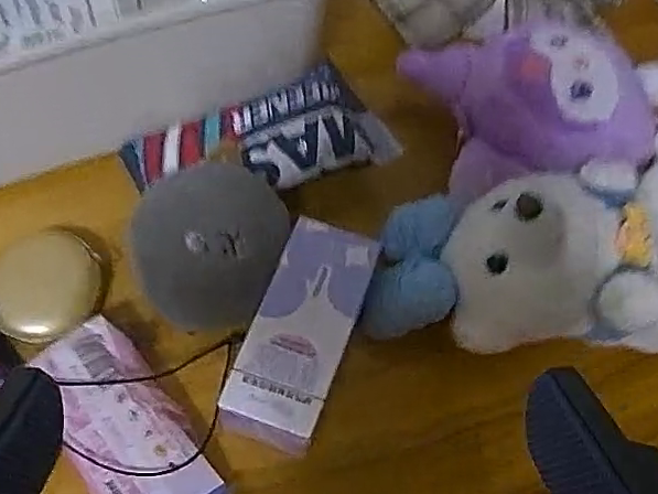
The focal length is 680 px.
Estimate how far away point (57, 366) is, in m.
0.243
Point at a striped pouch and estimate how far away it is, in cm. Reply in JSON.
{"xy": [273, 137], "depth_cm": 29.0}
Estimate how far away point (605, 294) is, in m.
0.230
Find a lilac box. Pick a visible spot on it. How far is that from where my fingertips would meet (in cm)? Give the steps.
Where the fingertips would meet: pixel (282, 369), depth: about 13.1 cm
Lilac box: pixel (303, 340), depth: about 23.8 cm
Ahead = object depth - fingertip depth = 23.8 - 13.1 = 10.7 cm
Right of the fingertips: about 0.8 cm
Down from the fingertips: about 1.8 cm
Total distance = sqrt(ahead^2 + right^2 + down^2) = sqrt(10.7^2 + 0.8^2 + 1.8^2) = 10.9 cm
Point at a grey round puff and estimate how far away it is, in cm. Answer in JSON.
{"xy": [207, 247], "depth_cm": 25.6}
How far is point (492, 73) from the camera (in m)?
0.287
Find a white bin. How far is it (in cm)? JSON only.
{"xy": [55, 118], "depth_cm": 28.2}
